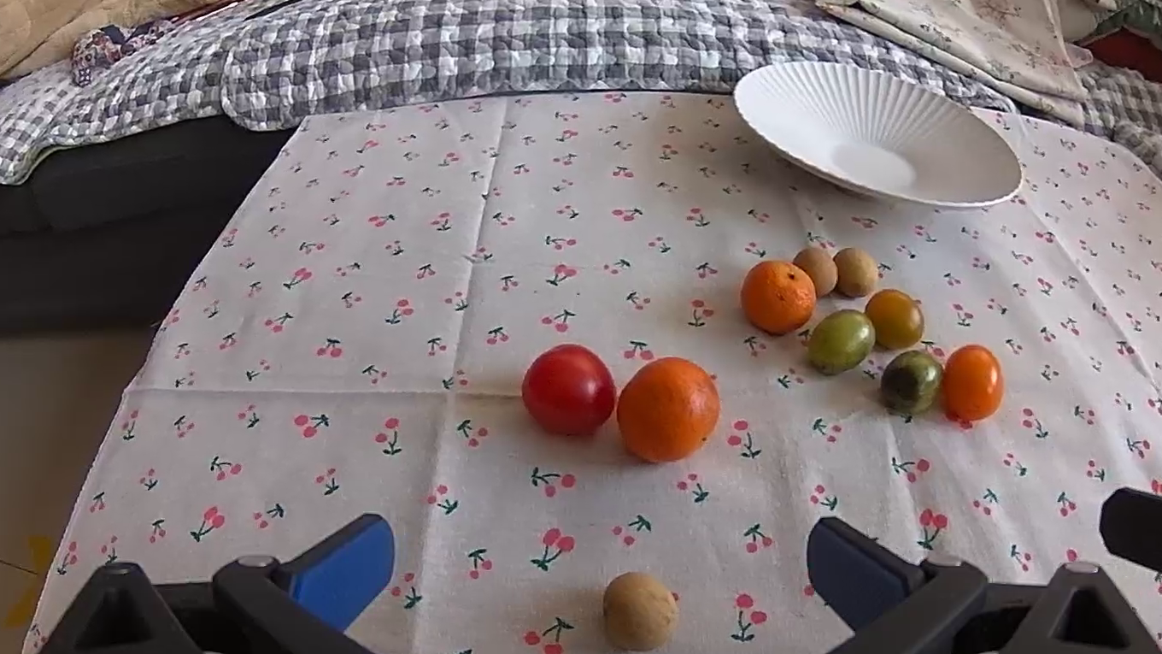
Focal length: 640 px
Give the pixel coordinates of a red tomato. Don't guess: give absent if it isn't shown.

x=567, y=390

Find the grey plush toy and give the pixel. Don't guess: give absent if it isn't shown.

absent

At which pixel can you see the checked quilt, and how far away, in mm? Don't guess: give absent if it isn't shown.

x=523, y=20, 491 millimetres

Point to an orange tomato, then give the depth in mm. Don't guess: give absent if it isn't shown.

x=972, y=383, 261 millimetres

